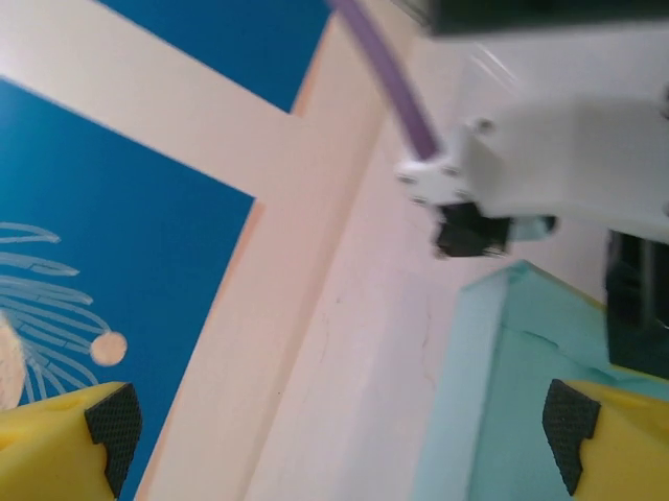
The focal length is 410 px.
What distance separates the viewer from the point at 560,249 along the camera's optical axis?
0.888ft

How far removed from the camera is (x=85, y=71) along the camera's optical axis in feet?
1.489

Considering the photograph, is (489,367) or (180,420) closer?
(489,367)

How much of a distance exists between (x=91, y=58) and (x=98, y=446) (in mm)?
508

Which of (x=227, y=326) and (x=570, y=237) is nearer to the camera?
(x=570, y=237)

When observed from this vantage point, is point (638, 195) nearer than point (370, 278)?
Yes

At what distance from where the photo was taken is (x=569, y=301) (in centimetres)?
17.1

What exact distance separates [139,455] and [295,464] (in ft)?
0.602

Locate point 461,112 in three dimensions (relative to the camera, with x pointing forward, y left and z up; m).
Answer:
(0.434, -0.134, 0.146)

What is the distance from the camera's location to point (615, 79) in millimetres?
286

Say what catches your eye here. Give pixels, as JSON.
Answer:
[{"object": "box", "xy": [523, 365]}]

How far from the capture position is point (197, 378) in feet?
1.636

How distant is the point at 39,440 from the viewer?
6.7 centimetres

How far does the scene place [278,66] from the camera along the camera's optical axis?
55.5 cm

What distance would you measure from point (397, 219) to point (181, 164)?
0.268 metres

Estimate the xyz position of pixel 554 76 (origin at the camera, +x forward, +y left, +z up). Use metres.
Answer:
(0.338, -0.182, 0.144)

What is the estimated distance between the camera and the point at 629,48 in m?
0.286

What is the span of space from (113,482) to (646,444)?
3.93 inches
